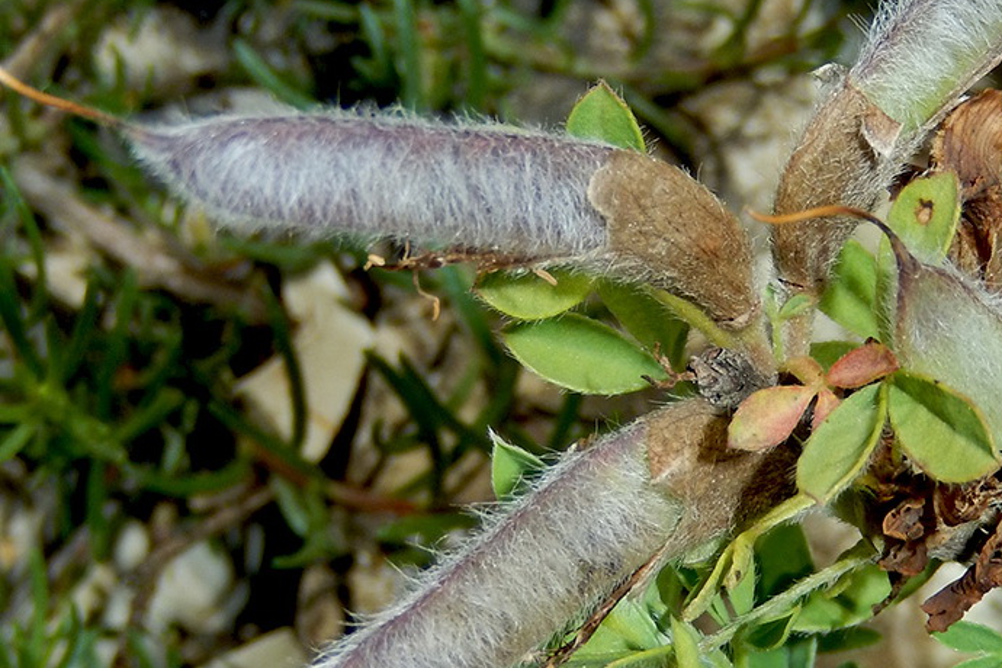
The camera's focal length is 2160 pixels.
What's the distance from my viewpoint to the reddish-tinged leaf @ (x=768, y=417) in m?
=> Its depth is about 0.097 meters.
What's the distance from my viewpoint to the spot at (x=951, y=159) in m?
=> Its depth is about 0.105 meters.
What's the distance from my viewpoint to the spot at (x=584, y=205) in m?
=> Its depth is about 0.097 meters.
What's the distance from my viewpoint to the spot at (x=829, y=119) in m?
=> Its depth is about 0.100 meters.
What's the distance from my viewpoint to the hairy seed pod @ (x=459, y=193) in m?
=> Its depth is about 0.094 meters.
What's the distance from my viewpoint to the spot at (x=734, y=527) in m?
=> Its depth is about 0.103 meters.
